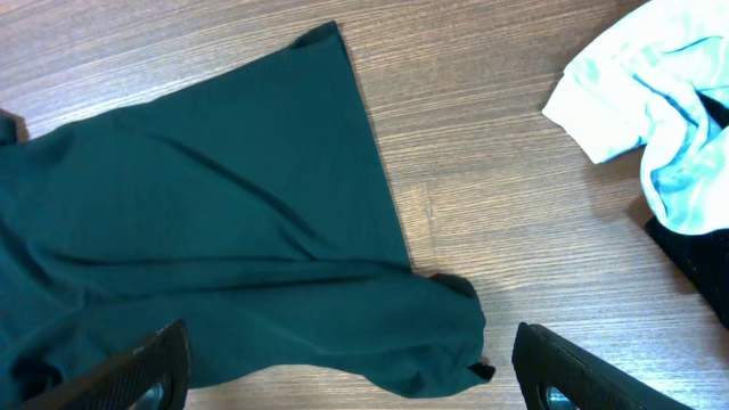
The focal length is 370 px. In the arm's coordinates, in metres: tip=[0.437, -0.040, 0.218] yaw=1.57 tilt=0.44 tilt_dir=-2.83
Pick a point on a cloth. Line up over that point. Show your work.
Cloth: at (623, 104)
Spot straight below the gripper: (400, 241)
Gap right in the image ≈ 0.156 m
Gap up in the image ≈ 0.103 m
Image right, in the arm's axes = (cos(yaw), sin(yaw)) = (cos(1.57), sin(1.57)) = (0.001, 1.000)
Image up, in the arm's axes = (-sin(yaw), cos(yaw)) = (-1.000, 0.001)
Move = gap right × image right + gap up × image up = 0.156 × (0.001, 1.000) + 0.103 × (-1.000, 0.001) = (-0.103, 0.156) m
Target = tip + move = (0.437, -0.040) + (-0.103, 0.156) = (0.334, 0.116) m
Length of the move = √((-0.103)² + 0.156²) = 0.187 m
Lined up already (within 0.02 m)? 0.187 ≥ 0.02, so no
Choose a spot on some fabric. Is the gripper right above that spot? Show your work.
Fabric: at (198, 210)
Spot straight below the gripper: (400, 241)
Gap right in the image ≈ -0.191 m
Gap up in the image ≈ 0.026 m
Image right, in the arm's axes = (cos(yaw), sin(yaw)) = (cos(1.57), sin(1.57)) = (0.001, 1.000)
Image up, in the arm's axes = (-sin(yaw), cos(yaw)) = (-1.000, 0.001)
Move = gap right × image right + gap up × image up = -0.191 × (0.001, 1.000) + 0.026 × (-1.000, 0.001) = (-0.026, -0.191) m
Target = tip + move = (0.437, -0.040) + (-0.026, -0.191) = (0.411, -0.231) m
Length of the move = √((-0.026)² + (-0.191)²) = 0.193 m
Lined up (within 0.02 m)? 0.193 ≥ 0.02, so no
